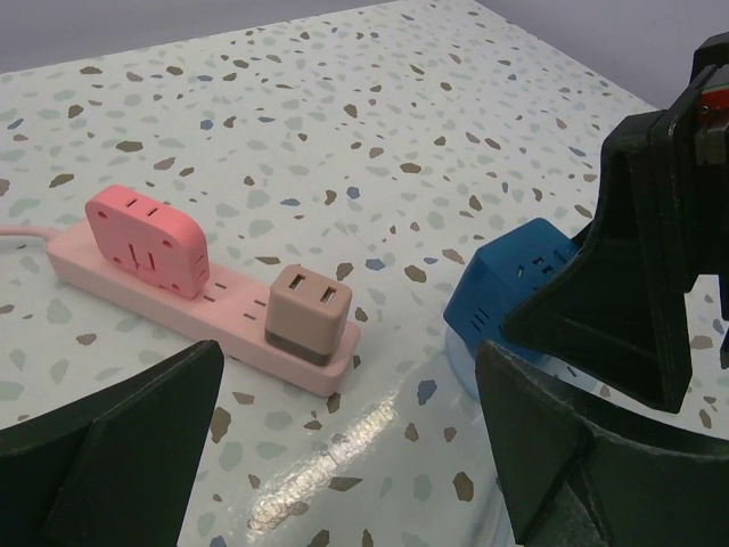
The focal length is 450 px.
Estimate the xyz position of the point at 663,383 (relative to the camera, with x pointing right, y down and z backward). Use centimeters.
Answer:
(9.9, 3.6, -14.9)

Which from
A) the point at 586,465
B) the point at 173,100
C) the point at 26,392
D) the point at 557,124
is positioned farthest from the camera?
the point at 557,124

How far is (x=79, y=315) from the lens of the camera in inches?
11.05

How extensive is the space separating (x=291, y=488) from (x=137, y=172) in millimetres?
280

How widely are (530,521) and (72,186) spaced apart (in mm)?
386

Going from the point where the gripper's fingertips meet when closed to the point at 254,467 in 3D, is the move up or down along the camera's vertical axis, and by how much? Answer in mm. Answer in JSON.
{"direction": "down", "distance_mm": 81}

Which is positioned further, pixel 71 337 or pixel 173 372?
pixel 71 337

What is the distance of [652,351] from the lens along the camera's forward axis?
15.5 centimetres

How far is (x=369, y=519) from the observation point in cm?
23.8

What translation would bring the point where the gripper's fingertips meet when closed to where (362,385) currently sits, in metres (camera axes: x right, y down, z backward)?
(0.002, 0.045, -0.137)

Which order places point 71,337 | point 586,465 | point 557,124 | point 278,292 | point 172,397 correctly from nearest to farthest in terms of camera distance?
point 586,465 < point 172,397 < point 278,292 < point 71,337 < point 557,124

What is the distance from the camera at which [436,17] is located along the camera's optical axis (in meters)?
0.658

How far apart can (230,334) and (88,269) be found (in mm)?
97

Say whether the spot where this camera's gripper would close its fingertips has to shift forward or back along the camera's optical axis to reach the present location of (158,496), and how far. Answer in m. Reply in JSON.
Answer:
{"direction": "back", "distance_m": 0.045}

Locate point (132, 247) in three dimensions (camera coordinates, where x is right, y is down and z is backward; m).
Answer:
(-0.133, -0.016, -0.246)

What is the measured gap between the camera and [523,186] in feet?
1.452

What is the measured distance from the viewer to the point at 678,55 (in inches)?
22.92

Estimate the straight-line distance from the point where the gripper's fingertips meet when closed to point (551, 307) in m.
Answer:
0.090

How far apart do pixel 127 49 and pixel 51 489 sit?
22.15 inches

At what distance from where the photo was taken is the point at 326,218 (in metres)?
0.369

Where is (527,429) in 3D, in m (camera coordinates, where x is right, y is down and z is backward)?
(0.036, 0.035, -0.101)

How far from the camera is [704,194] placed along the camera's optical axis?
128mm

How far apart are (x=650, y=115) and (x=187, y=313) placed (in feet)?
0.787

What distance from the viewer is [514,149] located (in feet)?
1.576

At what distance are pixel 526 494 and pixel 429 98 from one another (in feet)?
1.600

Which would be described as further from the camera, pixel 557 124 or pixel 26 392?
pixel 557 124

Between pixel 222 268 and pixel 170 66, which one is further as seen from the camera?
pixel 170 66
